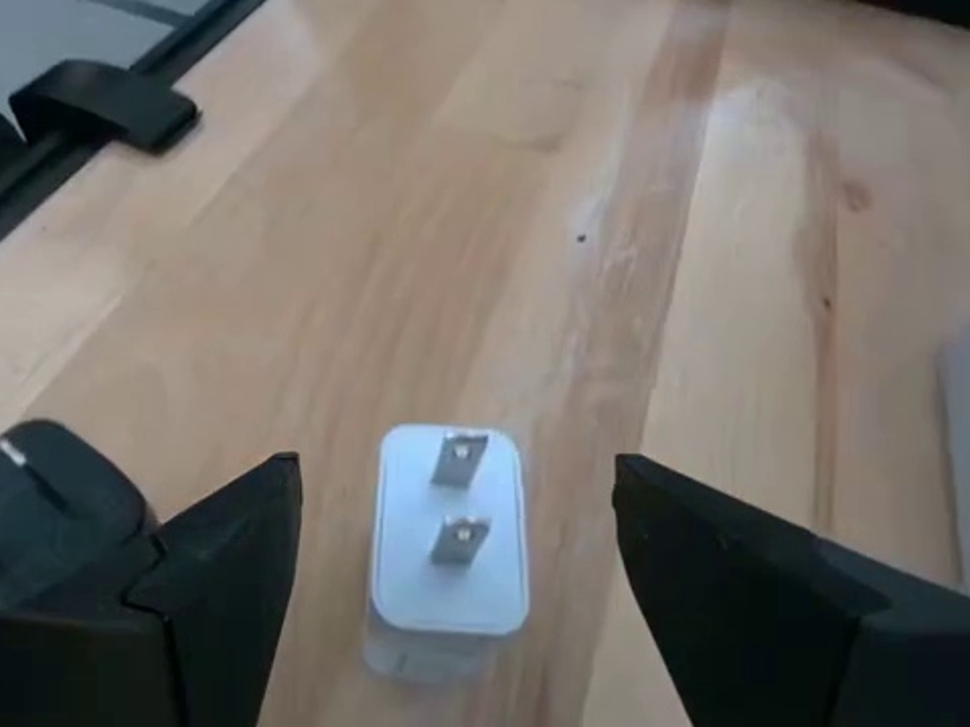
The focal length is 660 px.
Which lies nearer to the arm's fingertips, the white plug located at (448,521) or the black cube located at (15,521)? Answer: The white plug
